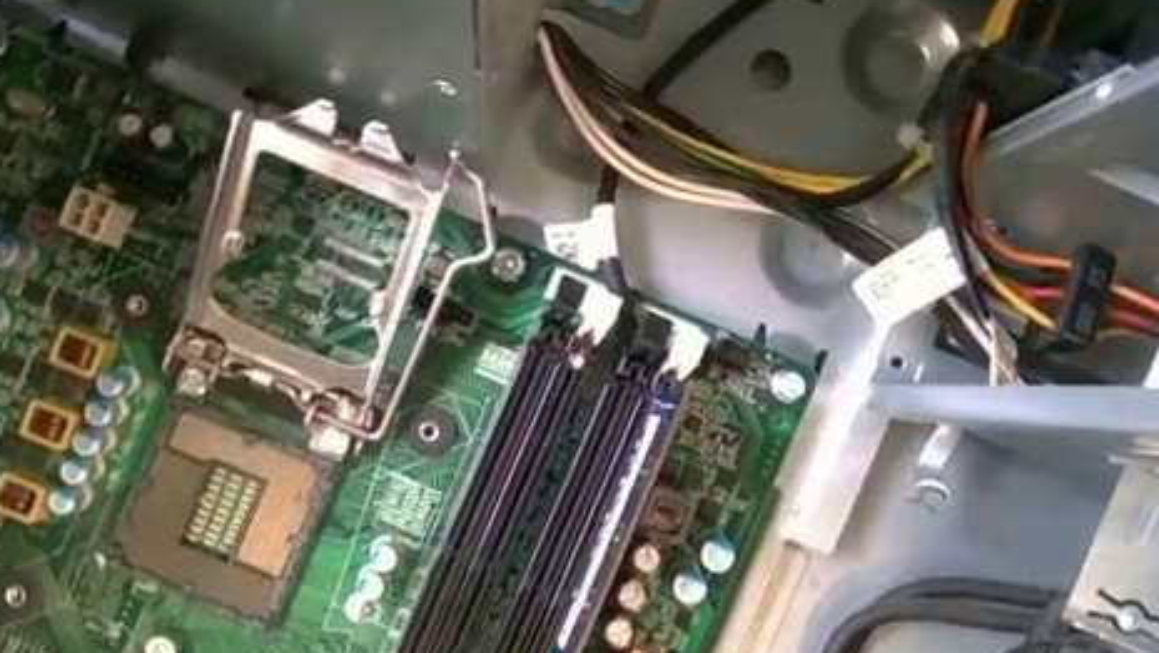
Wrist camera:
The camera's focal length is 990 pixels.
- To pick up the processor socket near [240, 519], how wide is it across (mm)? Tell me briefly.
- The processor socket near [240, 519] is roughly 40 millimetres across.
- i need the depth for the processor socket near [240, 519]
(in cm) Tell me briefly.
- The camera is separated from the processor socket near [240, 519] by 23.2 centimetres.
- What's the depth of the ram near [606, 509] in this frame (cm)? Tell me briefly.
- Measured from the camera, the ram near [606, 509] is 22.8 centimetres away.
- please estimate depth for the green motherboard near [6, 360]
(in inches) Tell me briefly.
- The camera sees the green motherboard near [6, 360] at a depth of 9.0 inches.
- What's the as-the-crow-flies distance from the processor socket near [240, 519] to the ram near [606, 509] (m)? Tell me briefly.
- The distance of the processor socket near [240, 519] from the ram near [606, 509] is about 0.086 metres.
